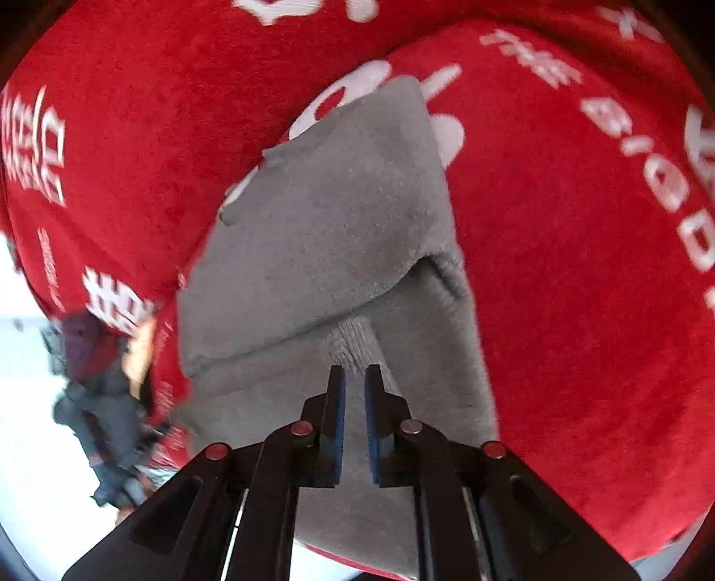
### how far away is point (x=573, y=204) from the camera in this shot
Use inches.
It's about 3.7 inches away.

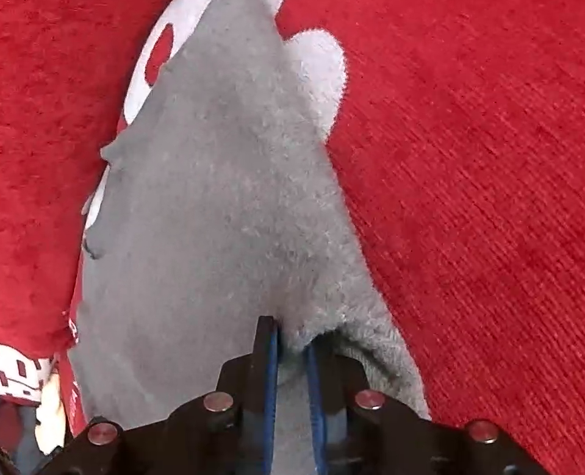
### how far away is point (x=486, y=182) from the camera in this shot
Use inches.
It's about 3.4 inches away.

